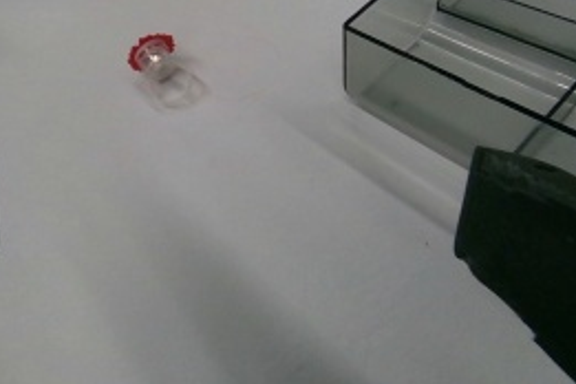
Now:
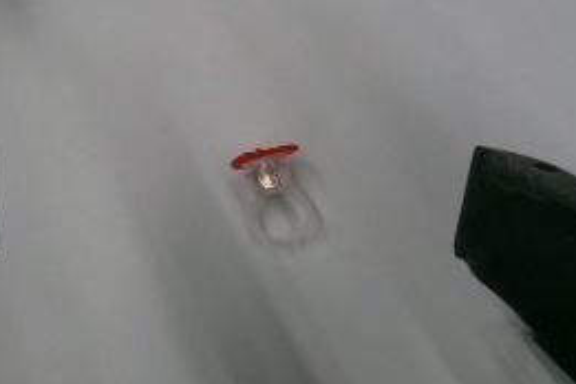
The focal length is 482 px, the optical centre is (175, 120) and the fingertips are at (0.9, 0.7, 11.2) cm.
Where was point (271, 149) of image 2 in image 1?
[149, 36]
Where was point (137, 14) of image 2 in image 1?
[54, 11]
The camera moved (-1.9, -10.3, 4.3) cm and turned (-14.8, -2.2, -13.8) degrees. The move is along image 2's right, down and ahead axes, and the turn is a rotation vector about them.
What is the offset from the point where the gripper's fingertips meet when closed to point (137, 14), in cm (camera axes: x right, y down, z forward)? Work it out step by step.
Same point in image 1: (54, 11)
Lens distortion: small
Corrected for the turn = (54, 11) rotated by (14.8, 2.2, 13.8) degrees = (110, -156)
Shift in y = -156 − 14 = -170 px
Pixels from centre = -156 − 120 = -276 px
Depth = (focal length × move down − pixels from centre × move ahead) / shift = (482 × (-10.3) − (-276) × 4.3) / (-170) = (-4964.6 − (-1186.8)) / (-170) = -3777.8 / (-170) = 22.2 cm
Right of the camera = (x − centre x) × depth / focal length = (137 − 175) × 22.2 / 482 = -1.8 cm
Down from the camera = (y − centre y) × depth / focal length = (14 − 120) × 22.2 / 482 = -4.9 cm
From the fingertips = (right, down, depth) − fingertips = (-1.8, -4.9, 22.2) − (0.9, 0.7, 11.2) = (-2.7, -5.6, 11.0) cm
Between the fingers? no
